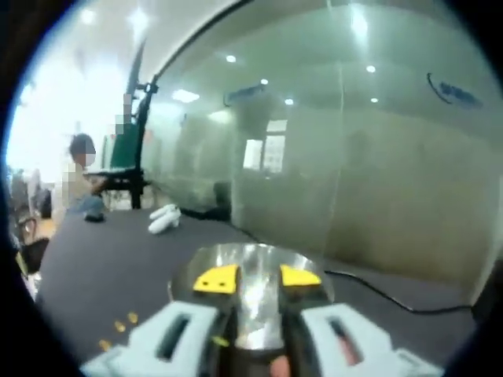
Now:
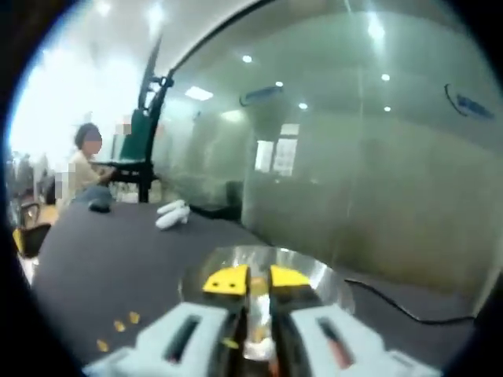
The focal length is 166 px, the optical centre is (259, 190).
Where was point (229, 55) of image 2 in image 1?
[213, 56]
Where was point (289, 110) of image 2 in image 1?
[276, 107]
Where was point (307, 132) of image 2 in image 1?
[294, 127]
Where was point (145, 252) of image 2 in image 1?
[139, 257]
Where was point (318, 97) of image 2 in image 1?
[302, 93]
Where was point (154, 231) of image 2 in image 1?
[147, 236]
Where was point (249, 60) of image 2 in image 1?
[233, 59]
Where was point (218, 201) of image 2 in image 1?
[207, 202]
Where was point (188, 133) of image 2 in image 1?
[176, 136]
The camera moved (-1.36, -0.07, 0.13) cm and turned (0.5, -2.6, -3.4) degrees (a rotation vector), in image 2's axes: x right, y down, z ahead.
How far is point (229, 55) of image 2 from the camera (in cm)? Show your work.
Match in image 1: (213, 56)
Lens distortion: too large to triangulate
Depth by eye ~ 80.2 cm
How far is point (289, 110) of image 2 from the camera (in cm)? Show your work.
Match in image 1: (276, 107)
Lens distortion: too large to triangulate
Depth by eye ~ 52.5 cm
